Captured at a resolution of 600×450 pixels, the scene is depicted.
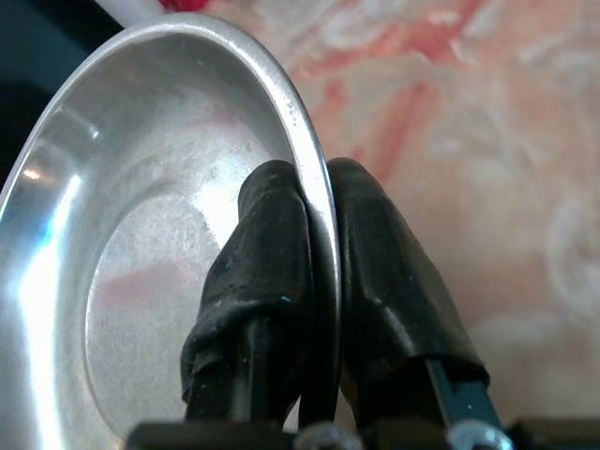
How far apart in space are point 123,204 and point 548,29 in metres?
0.236

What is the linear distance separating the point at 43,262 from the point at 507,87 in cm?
25.4

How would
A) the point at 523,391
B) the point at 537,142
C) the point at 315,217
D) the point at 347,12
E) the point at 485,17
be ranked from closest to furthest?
1. the point at 315,217
2. the point at 523,391
3. the point at 537,142
4. the point at 485,17
5. the point at 347,12

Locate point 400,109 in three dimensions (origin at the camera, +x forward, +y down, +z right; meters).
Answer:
(0.237, -0.069, 0.063)

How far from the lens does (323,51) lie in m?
0.313

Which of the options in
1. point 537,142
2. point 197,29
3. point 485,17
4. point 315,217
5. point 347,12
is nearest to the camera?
point 315,217

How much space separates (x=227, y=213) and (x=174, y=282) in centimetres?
3.2

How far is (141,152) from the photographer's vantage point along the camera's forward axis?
16.3 centimetres

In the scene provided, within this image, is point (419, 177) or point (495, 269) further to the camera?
point (419, 177)

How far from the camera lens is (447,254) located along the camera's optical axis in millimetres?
183

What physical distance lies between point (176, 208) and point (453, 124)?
0.158m

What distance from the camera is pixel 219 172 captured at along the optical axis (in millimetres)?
131

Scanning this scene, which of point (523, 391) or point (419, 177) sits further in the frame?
point (419, 177)

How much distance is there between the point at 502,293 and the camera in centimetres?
16.0

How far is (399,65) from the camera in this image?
0.832 ft

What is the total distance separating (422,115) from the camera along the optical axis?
22.5cm

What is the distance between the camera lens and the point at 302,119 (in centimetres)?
7.9

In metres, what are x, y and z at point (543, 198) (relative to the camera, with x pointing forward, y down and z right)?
(0.168, -0.009, 0.109)

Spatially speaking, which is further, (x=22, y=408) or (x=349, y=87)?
(x=349, y=87)

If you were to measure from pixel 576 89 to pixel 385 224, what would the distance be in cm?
17.8

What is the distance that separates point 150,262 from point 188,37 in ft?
0.267

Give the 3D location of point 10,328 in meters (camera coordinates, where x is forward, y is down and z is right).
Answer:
(0.170, 0.050, -0.132)

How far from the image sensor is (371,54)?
0.275 meters
